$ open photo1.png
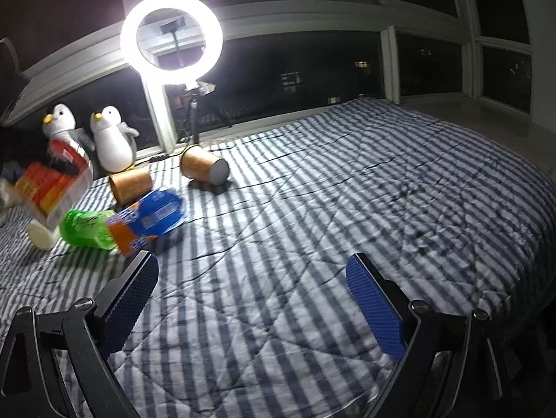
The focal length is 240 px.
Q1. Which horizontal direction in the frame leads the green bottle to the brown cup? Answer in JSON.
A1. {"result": "right"}

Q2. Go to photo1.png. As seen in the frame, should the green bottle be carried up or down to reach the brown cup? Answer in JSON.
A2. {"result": "up"}

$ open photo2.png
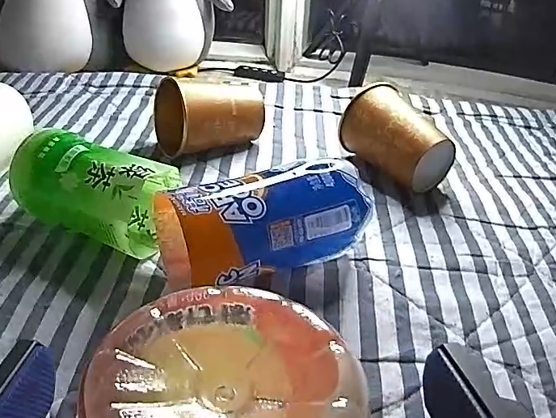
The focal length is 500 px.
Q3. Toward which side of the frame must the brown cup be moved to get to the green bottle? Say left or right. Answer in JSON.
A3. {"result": "left"}

